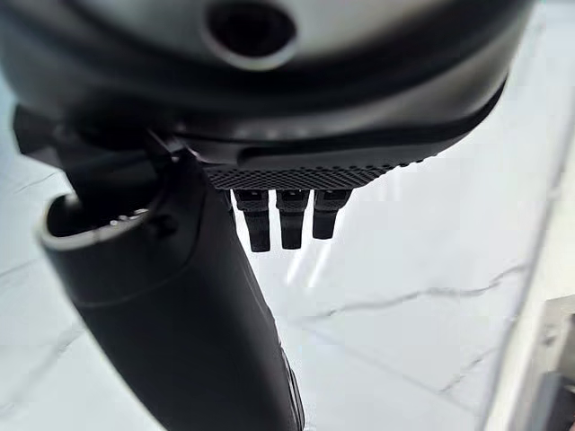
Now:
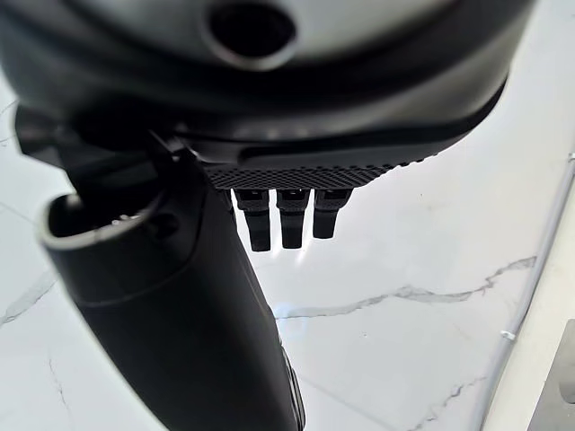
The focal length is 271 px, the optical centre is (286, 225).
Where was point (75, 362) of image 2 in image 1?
hidden
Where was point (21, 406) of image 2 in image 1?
hidden
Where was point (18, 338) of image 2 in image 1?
hidden
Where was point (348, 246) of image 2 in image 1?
[390, 248]
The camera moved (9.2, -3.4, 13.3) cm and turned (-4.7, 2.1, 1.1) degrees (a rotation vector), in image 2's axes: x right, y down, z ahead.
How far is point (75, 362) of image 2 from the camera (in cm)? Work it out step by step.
Same point in image 1: hidden, so can't triangulate
Depth by eye ≈ 38.9 cm
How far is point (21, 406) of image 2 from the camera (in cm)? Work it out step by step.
Same point in image 1: hidden, so can't triangulate
Depth by eye ≈ 40.6 cm
